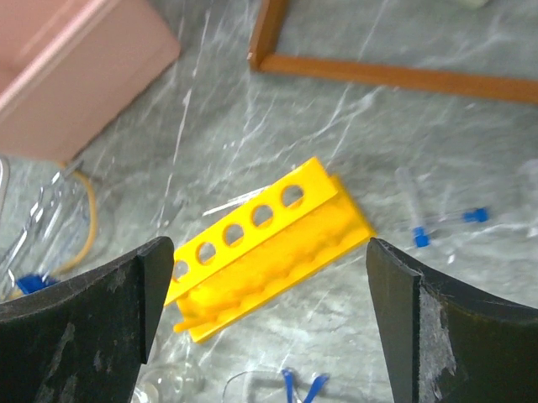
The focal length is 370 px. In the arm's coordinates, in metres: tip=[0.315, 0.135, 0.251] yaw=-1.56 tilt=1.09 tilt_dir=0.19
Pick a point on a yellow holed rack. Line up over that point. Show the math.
Yellow holed rack: pixel (314, 227)
Going straight down, the gripper lands at: (355, 259)
Gap right in the picture ≈ -0.039 m
Gap up in the picture ≈ 0.033 m
Picture right, in the arm's axes = (cos(yaw), sin(yaw)) = (cos(-1.56), sin(-1.56)) = (0.011, -1.000)
Picture up, in the arm's axes = (-sin(yaw), cos(yaw)) = (1.000, 0.011)
Move = gap right × picture right + gap up × picture up = -0.039 × (0.011, -1.000) + 0.033 × (1.000, 0.011) = (0.033, 0.039) m
New position = tip + move = (0.315, 0.135) + (0.033, 0.039) = (0.348, 0.174) m
Length of the move = √(0.033² + 0.039²) = 0.051 m
Lined up already (within 0.02 m)? 0.051 ≥ 0.02, so no
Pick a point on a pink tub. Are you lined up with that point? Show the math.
Pink tub: pixel (37, 66)
Going straight down, the gripper lands at: (355, 259)
Gap right in the picture ≈ -0.289 m
Gap up in the picture ≈ 0.191 m
Picture right, in the arm's axes = (cos(yaw), sin(yaw)) = (cos(-1.56), sin(-1.56)) = (0.011, -1.000)
Picture up, in the arm's axes = (-sin(yaw), cos(yaw)) = (1.000, 0.011)
Move = gap right × picture right + gap up × picture up = -0.289 × (0.011, -1.000) + 0.191 × (1.000, 0.011) = (0.188, 0.291) m
New position = tip + move = (0.315, 0.135) + (0.188, 0.291) = (0.503, 0.426) m
Length of the move = √(0.188² + 0.291²) = 0.346 m
Lined up (within 0.02 m)? 0.346 ≥ 0.02, so no
